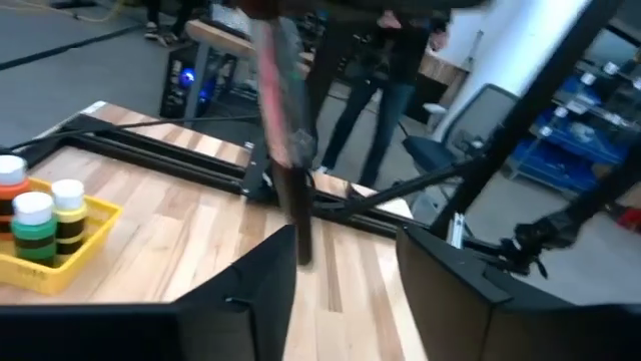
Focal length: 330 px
The actual distance between the spot at (470, 143) and the spot at (443, 71) is close to 2.76 m.
As far as I can tell, the spot at (470, 143) is 2.53 m from the camera.
The camera is separated from the spot at (495, 31) by 4.26 m.
From where the picture was taken, the spot at (337, 335) is about 0.45 m away.
Of the spot at (582, 149) and the spot at (66, 75), the shallower in depth is the spot at (66, 75).
The depth of the spot at (457, 130) is 2.61 m.
Between the spot at (337, 335) and the spot at (495, 31), the distance is 4.97 m.
From the lens, the spot at (443, 71) is about 4.84 m away.
